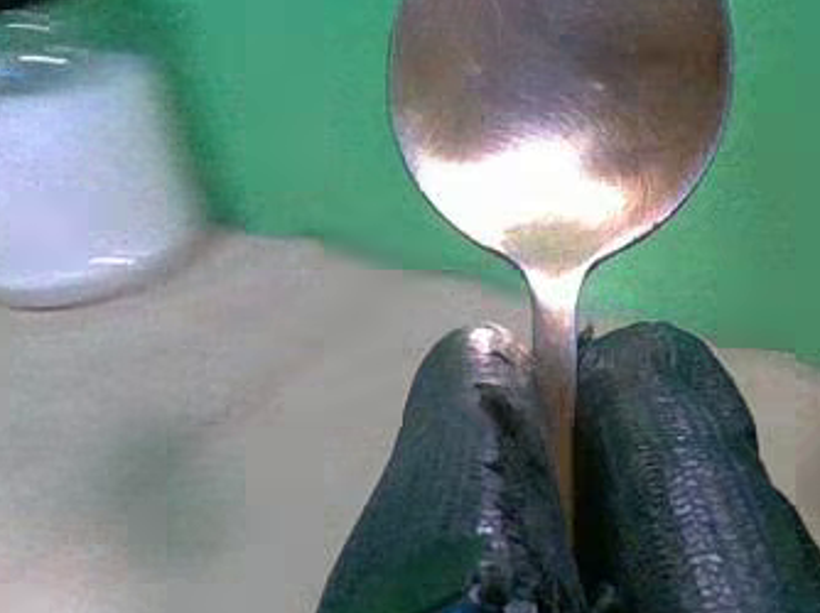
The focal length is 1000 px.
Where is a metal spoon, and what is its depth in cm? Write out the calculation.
Pixel: (558, 40)
Edge pixels: (390, 96), (679, 208)
Size in pixels = sqrt((679 - 390)**2 + (208 - 96)**2) = 310 px
True size ~ 3.7 cm
Depth = focal length * true size / size in pixels = 1000 * 3.7 / 310 = 11.9 cm
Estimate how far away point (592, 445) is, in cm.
8.1
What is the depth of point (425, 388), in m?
0.089
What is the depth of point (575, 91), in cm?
11.3
